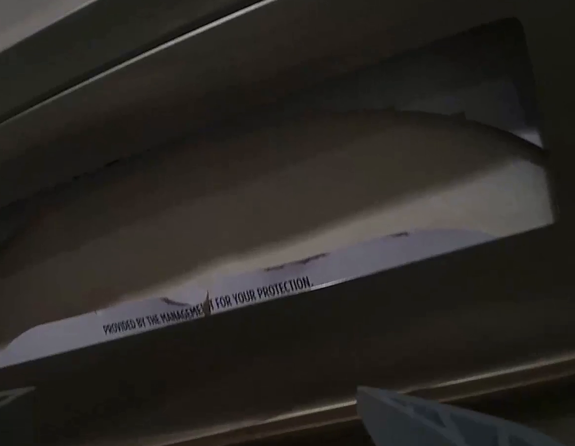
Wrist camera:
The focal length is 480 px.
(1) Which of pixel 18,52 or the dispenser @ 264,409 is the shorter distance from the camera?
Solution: pixel 18,52
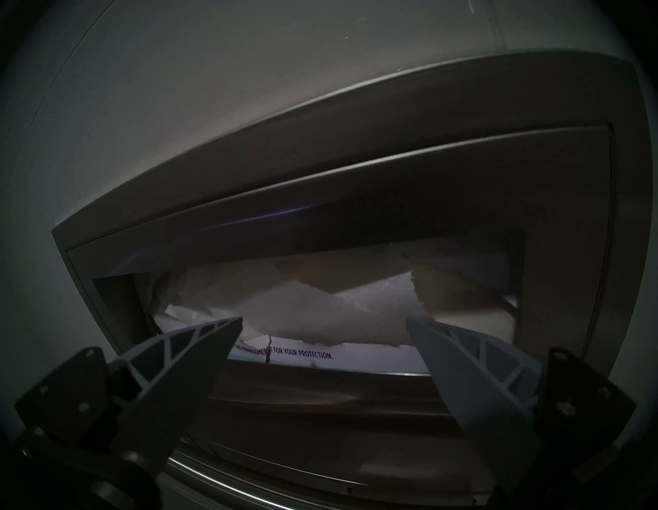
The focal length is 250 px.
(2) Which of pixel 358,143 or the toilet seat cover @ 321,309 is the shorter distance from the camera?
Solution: pixel 358,143
